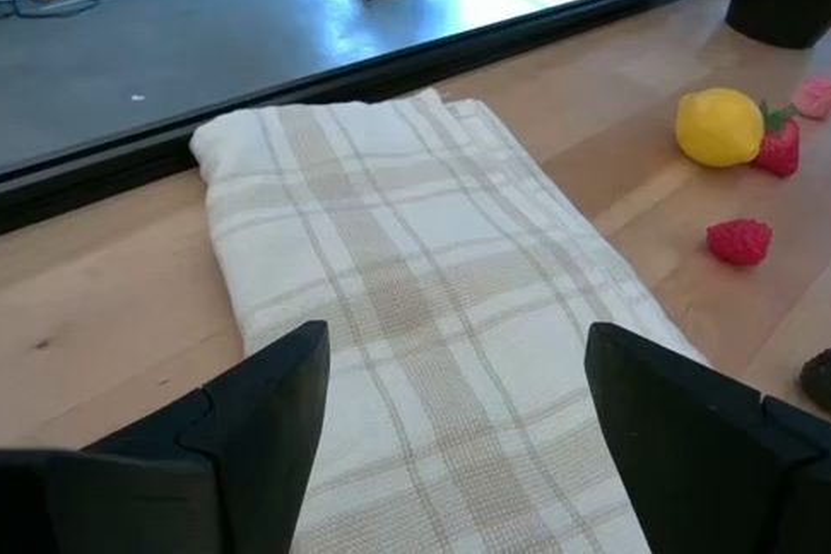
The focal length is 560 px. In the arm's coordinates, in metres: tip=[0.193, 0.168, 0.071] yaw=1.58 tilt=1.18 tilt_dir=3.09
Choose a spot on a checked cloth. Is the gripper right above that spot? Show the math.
Checked cloth: pixel (409, 264)
Where the gripper would land: (395, 513)
Error right in the picture ≈ 0.006 m
Error up in the picture ≈ 0.101 m
Picture right, in the arm's axes = (cos(yaw), sin(yaw)) = (cos(1.58), sin(1.58)) = (-0.009, 1.000)
Picture up, in the arm's axes = (-sin(yaw), cos(yaw)) = (-1.000, -0.009)
Move = error right * picture right + error up * picture up = 0.006 * (-0.009, 1.000) + 0.101 * (-1.000, -0.009) = (-0.101, 0.005) m
Goal = tip + move = (0.193, 0.168) + (-0.101, 0.005) = (0.092, 0.173) m
Distance to move = sqrt((-0.101)^2 + 0.005^2) = 0.101 m
Lined up (within 0.02 m)? 0.101 >= 0.02, so no
